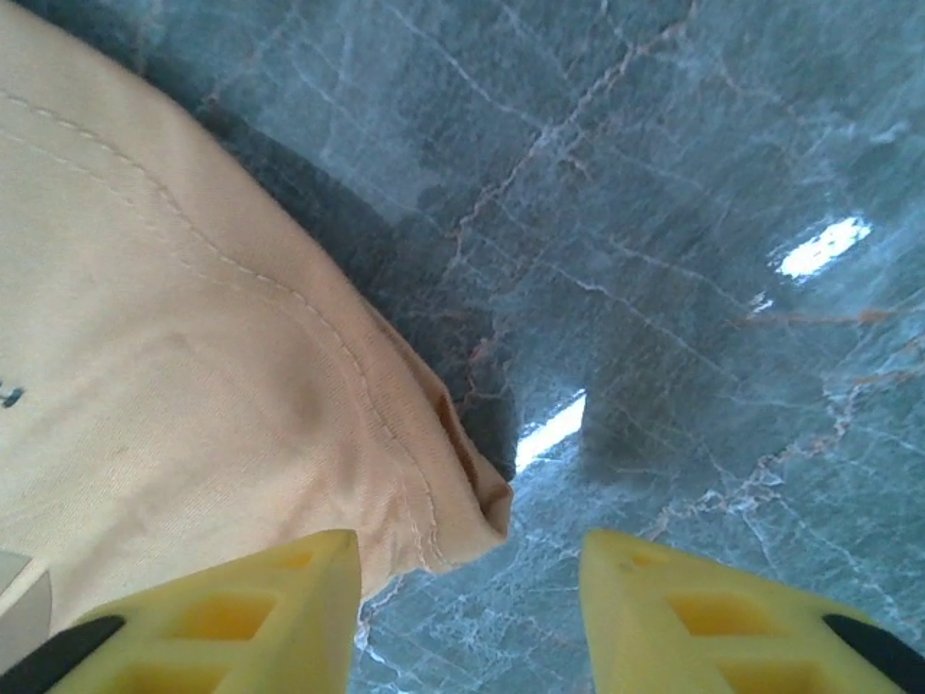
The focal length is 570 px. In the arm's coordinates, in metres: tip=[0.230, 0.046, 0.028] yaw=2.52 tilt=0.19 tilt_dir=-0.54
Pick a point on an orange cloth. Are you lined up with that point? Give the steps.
Orange cloth: at (220, 408)
Going straight down, the gripper lands at: (478, 521)
Error right in the image ≈ -0.047 m
Error up in the image ≈ 0.016 m
Image right, in the arm's axes = (cos(yaw), sin(yaw)) = (cos(2.52), sin(2.52)) = (-0.813, 0.582)
Image up, in the arm's axes = (-sin(yaw), cos(yaw)) = (-0.582, -0.813)
Move = error right × image right + error up × image up = -0.047 × (-0.813, 0.582) + 0.016 × (-0.582, -0.813) = (0.029, -0.040) m
Goal = tip + move = (0.230, 0.046) + (0.029, -0.040) = (0.259, 0.006) m
Distance to move = √(0.029² + (-0.040)²) = 0.049 m
Lined up (within 0.02 m)? 0.049 ≥ 0.02, so no
